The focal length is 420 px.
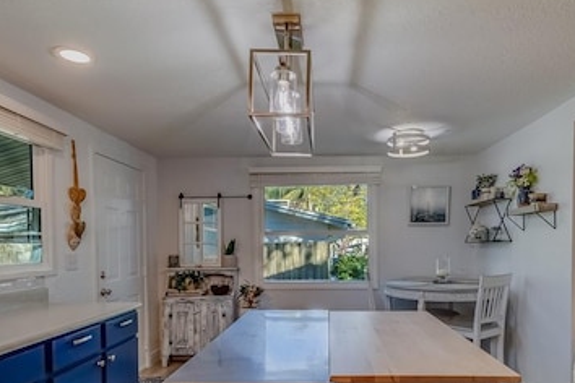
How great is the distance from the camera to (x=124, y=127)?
3.41 meters

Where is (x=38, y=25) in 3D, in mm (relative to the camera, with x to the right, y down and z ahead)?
(-1067, -699, 1801)

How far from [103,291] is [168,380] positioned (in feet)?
7.56

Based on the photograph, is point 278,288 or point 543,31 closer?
point 543,31

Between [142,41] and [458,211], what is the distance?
388 cm

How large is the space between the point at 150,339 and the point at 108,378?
2.05 meters

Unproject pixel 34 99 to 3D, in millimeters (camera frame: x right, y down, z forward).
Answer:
(-1617, -574, 2645)

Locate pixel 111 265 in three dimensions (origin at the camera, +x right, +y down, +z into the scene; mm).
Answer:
(-1520, 642, 3467)

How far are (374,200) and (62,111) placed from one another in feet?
10.5

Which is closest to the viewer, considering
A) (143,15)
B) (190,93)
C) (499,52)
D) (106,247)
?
(143,15)

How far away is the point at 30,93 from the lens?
2.59 m

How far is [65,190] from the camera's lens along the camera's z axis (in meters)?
2.92

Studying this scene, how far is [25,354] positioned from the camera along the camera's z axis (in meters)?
1.62

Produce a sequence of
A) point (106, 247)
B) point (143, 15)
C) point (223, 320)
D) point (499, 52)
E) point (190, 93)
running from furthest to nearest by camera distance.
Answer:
point (223, 320) → point (106, 247) → point (190, 93) → point (499, 52) → point (143, 15)

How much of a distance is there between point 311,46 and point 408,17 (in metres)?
0.44

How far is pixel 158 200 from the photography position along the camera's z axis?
4660 millimetres

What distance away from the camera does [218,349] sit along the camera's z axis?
5.25 feet

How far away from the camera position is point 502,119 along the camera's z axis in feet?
11.2

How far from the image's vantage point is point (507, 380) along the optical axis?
1.30 meters

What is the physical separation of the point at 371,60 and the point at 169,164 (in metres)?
3.03

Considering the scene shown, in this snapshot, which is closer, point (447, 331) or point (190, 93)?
point (447, 331)

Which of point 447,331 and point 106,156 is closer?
point 447,331

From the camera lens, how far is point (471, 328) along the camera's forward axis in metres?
3.50
